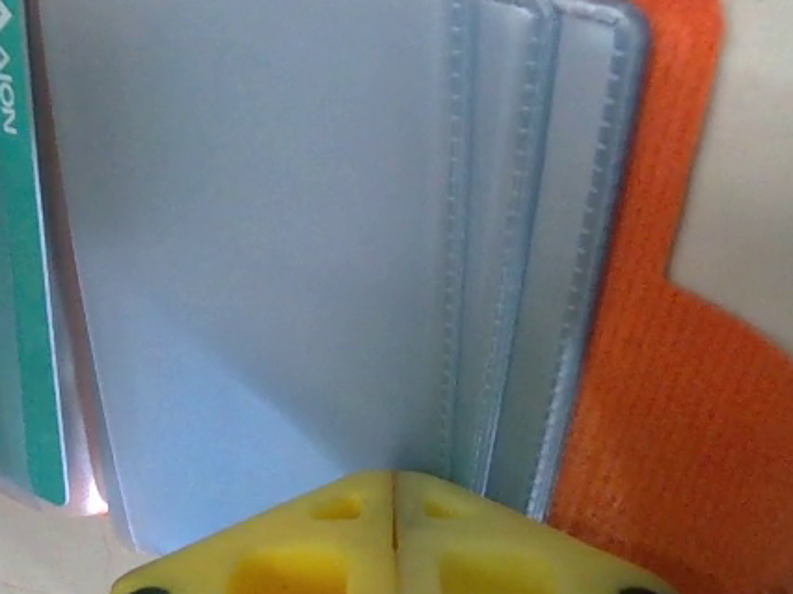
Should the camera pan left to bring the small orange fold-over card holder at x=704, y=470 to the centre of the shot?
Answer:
no
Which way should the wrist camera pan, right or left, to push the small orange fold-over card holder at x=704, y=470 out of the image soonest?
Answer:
left
